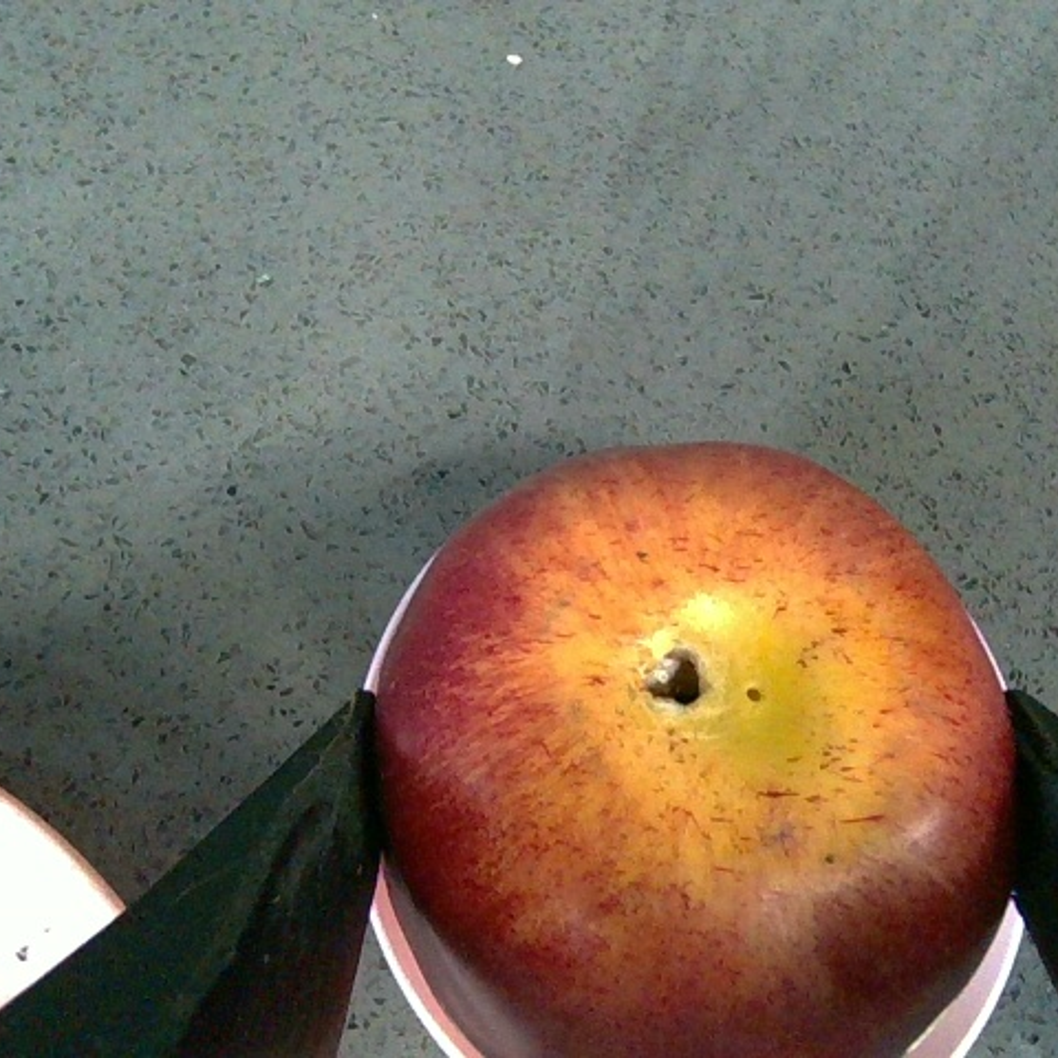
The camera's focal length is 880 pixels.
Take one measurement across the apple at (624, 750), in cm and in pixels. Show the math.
Physical span ≈ 6.5 cm
Endpoints: (378, 750), (1012, 750)
Span in the image = 1012 - 378 = 634 px
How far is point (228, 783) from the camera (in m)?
0.171
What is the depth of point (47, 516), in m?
0.186
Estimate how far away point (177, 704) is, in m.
0.175
